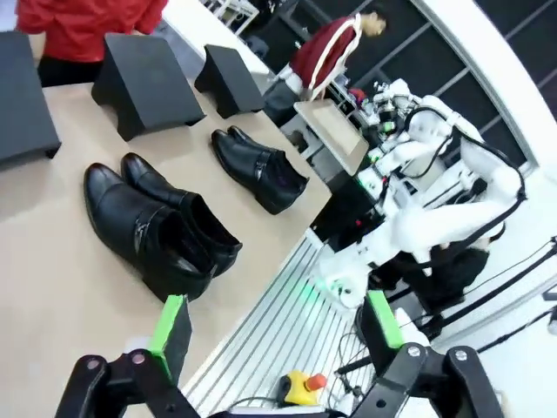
Q: Taking depth into account, what's the distance between the spot at pixel (449, 301) and the spot at pixel (189, 198)?
A: Roughly 2564 millimetres
Q: Distance from the spot at pixel (275, 22) to the desk @ (53, 288)?
A: Roughly 5426 millimetres
Q: Could you work out the distance between the spot at pixel (294, 365) and the spot at pixel (129, 164)?
A: Roughly 606 millimetres
